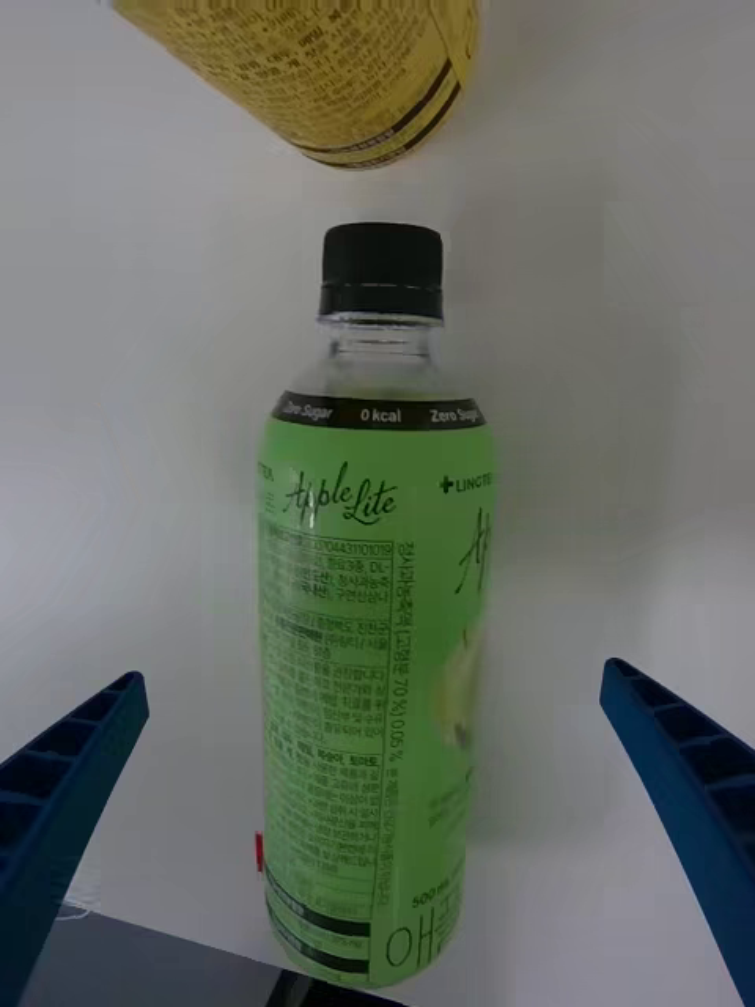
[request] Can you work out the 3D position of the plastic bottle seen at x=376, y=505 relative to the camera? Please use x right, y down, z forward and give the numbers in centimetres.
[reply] (0.0, 0.0, 13.7)
